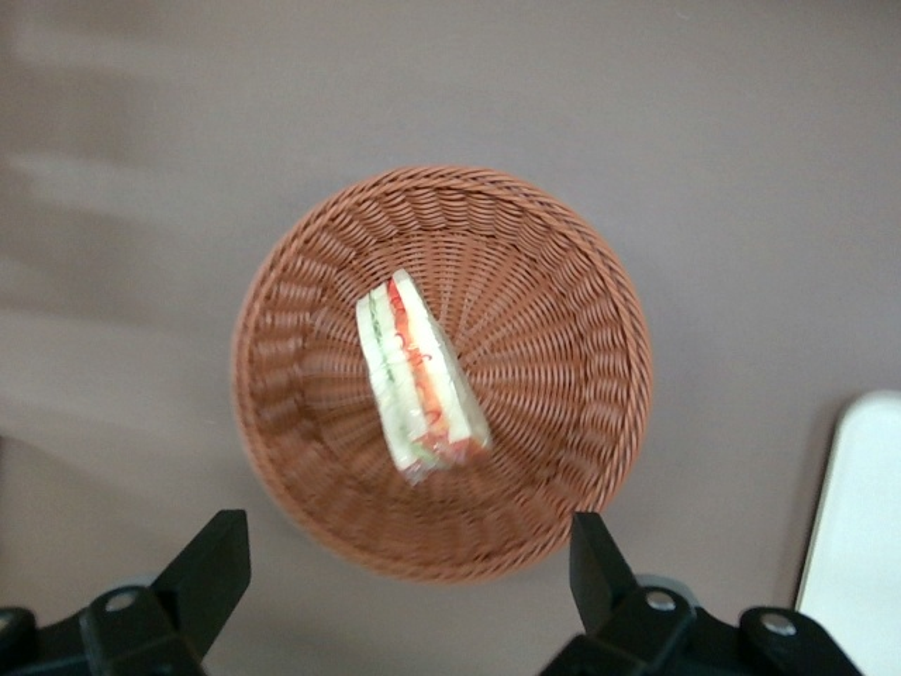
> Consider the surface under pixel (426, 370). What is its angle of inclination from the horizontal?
37 deg
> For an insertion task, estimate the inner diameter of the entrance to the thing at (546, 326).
273 mm
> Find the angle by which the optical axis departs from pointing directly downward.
3 deg
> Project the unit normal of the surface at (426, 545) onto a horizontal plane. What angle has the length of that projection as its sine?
53 deg
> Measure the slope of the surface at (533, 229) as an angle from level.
67 deg
